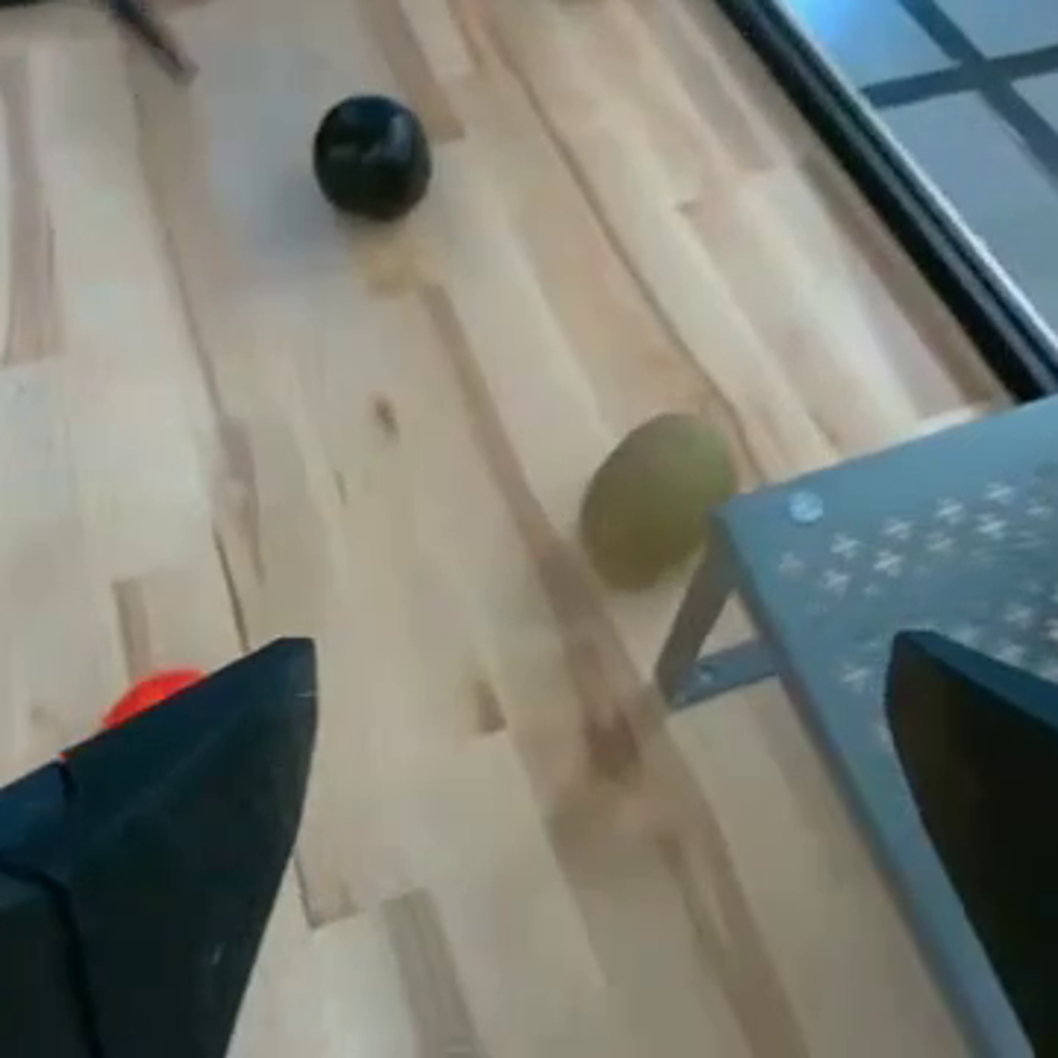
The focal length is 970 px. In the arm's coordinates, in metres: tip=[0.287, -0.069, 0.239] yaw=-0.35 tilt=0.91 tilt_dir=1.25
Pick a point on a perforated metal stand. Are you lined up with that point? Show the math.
Perforated metal stand: pixel (1012, 636)
Spot straight below the gripper: (588, 965)
Gap right in the picture: about 0.104 m
Gap up in the picture: about 0.059 m
Picture right, in the arm's axes = (cos(yaw), sin(yaw)) = (cos(-0.35), sin(-0.35)) = (0.939, -0.343)
Picture up, in the arm's axes = (-sin(yaw), cos(yaw)) = (0.343, 0.939)
Move = gap right * picture right + gap up * picture up = 0.104 * (0.939, -0.343) + 0.059 * (0.343, 0.939) = (0.118, 0.020) m
Target = tip + move = (0.287, -0.069) + (0.118, 0.020) = (0.405, -0.049) m
Length of the move = sqrt(0.118^2 + 0.020^2) = 0.120 m
Lined up (within 0.02 m)? 0.120 >= 0.02, so no
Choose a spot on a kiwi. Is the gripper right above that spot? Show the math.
Kiwi: pixel (659, 498)
Spot straight below the gripper: (588, 965)
Gap right in the picture: about 0.029 m
Gap up in the picture: about 0.156 m
Picture right, in the arm's axes = (cos(yaw), sin(yaw)) = (cos(-0.35), sin(-0.35)) = (0.939, -0.343)
Picture up, in the arm's axes = (-sin(yaw), cos(yaw)) = (0.343, 0.939)
Move = gap right * picture right + gap up * picture up = 0.029 * (0.939, -0.343) + 0.156 * (0.343, 0.939) = (0.081, 0.137) m
Target = tip + move = (0.287, -0.069) + (0.081, 0.137) = (0.368, 0.068) m
Length of the move = sqrt(0.081^2 + 0.137^2) = 0.159 m
Lined up (within 0.02 m)? 0.159 >= 0.02, so no
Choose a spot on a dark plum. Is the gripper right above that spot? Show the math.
Dark plum: pixel (371, 154)
Spot straight below the gripper: (588, 965)
Gap right in the picture: about -0.097 m
Gap up in the picture: about 0.345 m
Picture right, in the arm's axes = (cos(yaw), sin(yaw)) = (cos(-0.35), sin(-0.35)) = (0.939, -0.343)
Picture up, in the arm's axes = (-sin(yaw), cos(yaw)) = (0.343, 0.939)
Move = gap right * picture right + gap up * picture up = -0.097 * (0.939, -0.343) + 0.345 * (0.343, 0.939) = (0.027, 0.357) m
Target = tip + move = (0.287, -0.069) + (0.027, 0.357) = (0.314, 0.288) m
Length of the move = sqrt(0.027^2 + 0.357^2) = 0.358 m
Lined up (within 0.02 m)? 0.358 >= 0.02, so no
